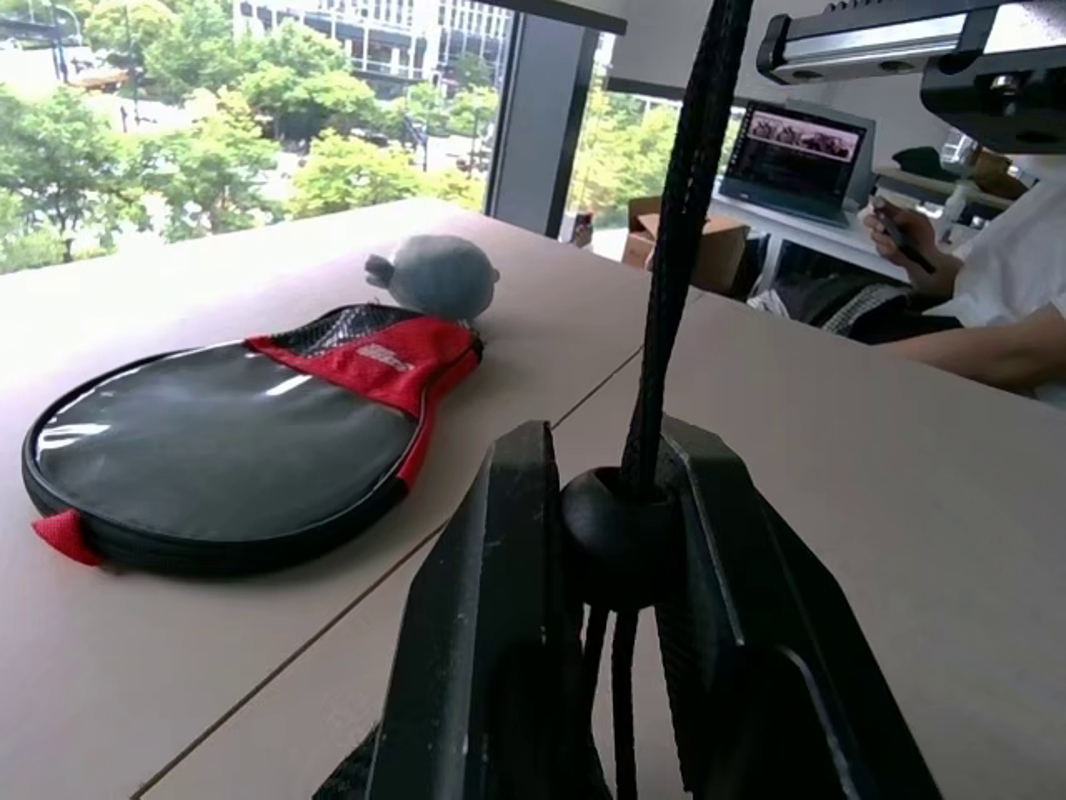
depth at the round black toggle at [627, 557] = 7.4 centimetres.
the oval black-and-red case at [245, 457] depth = 30.4 centimetres.
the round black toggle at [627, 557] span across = 1.3 centimetres.
